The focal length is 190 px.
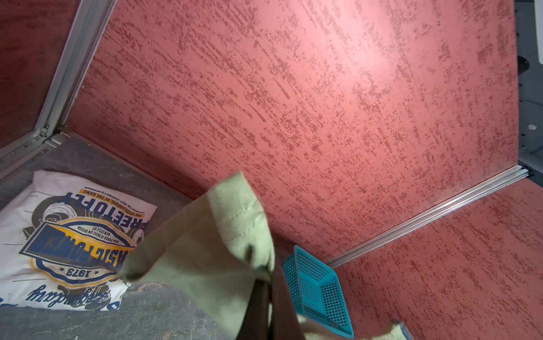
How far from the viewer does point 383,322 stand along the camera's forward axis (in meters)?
0.786

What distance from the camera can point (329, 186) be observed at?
71.0 cm

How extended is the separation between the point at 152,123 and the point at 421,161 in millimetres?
868

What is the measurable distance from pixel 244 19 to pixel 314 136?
0.330m

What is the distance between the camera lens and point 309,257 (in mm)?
885

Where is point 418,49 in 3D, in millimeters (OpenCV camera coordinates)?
(346, -260, 443)

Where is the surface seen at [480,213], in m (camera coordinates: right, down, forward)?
(0.820, 0.160, 0.739)

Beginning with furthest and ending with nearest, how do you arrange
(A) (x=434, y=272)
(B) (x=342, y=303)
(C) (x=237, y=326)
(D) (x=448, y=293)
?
(B) (x=342, y=303), (A) (x=434, y=272), (D) (x=448, y=293), (C) (x=237, y=326)

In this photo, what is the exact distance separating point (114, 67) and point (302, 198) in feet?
2.165

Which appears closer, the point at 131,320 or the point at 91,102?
the point at 131,320

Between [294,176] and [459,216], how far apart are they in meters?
0.717

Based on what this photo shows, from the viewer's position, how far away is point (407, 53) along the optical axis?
44.7 cm

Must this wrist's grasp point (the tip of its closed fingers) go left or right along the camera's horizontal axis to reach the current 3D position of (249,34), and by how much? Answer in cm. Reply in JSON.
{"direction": "left", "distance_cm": 4.4}

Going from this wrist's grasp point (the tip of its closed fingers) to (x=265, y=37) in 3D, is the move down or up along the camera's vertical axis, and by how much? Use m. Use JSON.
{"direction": "up", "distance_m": 0.322}

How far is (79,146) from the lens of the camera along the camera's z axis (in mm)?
500

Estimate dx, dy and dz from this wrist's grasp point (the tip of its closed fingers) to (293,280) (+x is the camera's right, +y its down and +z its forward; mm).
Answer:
(95, 357, 652)

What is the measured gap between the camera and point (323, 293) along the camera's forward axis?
0.958 meters

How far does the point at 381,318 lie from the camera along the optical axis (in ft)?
2.616

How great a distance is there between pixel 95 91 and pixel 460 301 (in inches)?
50.24

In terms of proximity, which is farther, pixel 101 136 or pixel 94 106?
pixel 101 136

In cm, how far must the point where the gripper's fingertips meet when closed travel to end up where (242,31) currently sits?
46.3

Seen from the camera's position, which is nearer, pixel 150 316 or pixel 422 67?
pixel 150 316

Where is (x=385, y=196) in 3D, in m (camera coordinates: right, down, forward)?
(0.462, 0.101, 0.763)

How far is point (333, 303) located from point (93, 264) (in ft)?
3.083

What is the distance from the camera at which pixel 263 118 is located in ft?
1.756

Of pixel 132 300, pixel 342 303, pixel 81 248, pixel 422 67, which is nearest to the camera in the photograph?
pixel 81 248

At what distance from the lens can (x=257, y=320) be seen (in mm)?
63
